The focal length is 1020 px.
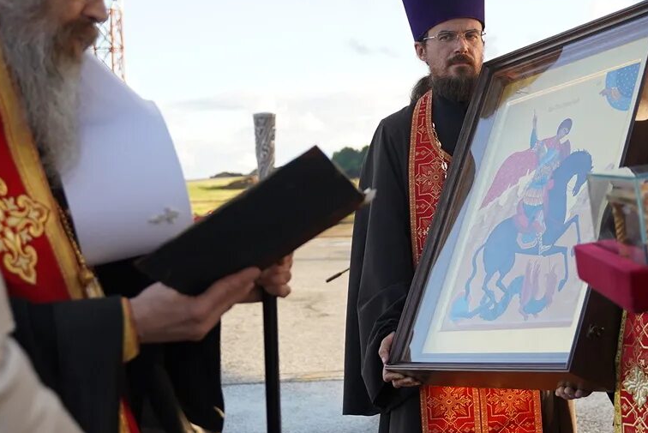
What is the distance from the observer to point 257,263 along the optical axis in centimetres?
218

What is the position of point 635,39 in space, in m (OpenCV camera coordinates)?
(0.86, -0.49, 2.74)

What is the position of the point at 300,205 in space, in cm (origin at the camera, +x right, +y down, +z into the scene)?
(-5, -2, 207)

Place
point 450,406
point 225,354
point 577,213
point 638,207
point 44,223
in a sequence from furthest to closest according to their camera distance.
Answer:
point 225,354 → point 450,406 → point 577,213 → point 44,223 → point 638,207

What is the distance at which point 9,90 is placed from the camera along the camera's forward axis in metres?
2.35

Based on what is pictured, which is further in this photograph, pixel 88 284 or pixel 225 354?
pixel 225 354

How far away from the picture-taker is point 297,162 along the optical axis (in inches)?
79.8

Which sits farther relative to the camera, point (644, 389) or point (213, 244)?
point (644, 389)

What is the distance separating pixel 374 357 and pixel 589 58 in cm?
130

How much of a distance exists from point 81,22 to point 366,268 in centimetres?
165

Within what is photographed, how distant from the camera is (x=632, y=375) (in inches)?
121

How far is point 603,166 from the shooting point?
8.89 feet

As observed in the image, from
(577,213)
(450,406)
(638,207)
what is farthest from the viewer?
(450,406)

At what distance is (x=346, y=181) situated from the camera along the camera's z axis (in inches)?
80.3

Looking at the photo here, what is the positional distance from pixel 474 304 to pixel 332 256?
15.3 m

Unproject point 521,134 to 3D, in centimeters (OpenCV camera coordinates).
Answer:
(61, -25, 313)

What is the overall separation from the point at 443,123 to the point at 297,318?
8.06m

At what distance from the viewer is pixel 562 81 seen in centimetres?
304

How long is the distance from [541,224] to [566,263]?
0.60ft

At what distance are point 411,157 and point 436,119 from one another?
19 cm

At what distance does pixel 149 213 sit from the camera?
241cm

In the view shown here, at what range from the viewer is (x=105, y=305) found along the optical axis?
2.06m

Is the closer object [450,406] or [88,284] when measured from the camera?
[88,284]
